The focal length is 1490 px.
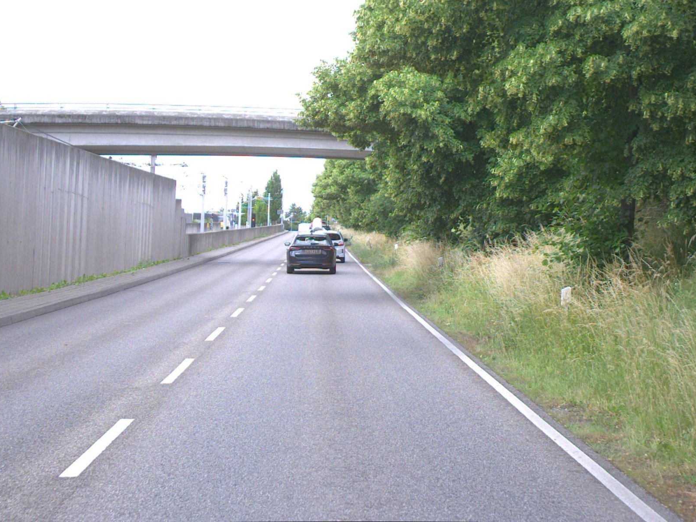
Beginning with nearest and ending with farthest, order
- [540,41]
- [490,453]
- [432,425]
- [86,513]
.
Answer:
1. [86,513]
2. [490,453]
3. [432,425]
4. [540,41]

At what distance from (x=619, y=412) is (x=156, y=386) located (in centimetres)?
476

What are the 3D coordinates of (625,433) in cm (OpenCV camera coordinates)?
(221, 136, 1184)

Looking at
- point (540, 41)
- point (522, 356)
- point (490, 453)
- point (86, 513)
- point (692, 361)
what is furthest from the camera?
point (540, 41)

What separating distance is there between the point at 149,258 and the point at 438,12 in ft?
97.1

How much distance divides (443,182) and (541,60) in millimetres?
14433

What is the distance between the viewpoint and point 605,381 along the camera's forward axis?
568 inches

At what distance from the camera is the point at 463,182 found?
1369 inches

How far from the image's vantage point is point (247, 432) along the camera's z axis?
1168cm

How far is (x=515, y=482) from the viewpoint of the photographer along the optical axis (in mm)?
9474

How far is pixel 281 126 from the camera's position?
64.7 metres

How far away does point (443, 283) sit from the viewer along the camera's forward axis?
34393mm

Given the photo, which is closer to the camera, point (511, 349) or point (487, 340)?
point (511, 349)

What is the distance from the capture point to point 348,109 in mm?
34350

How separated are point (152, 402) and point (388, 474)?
14.7 ft

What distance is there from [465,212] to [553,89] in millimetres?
17820

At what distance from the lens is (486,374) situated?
16.6 metres

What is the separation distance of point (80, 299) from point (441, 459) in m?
20.5

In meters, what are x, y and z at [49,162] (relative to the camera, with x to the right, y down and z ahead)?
(-6.30, -2.08, 31.47)

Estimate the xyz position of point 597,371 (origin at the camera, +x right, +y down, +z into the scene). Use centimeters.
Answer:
(264, 116, 1575)

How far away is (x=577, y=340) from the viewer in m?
16.5

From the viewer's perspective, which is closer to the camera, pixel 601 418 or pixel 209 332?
pixel 601 418

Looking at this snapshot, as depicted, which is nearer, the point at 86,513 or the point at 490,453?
the point at 86,513
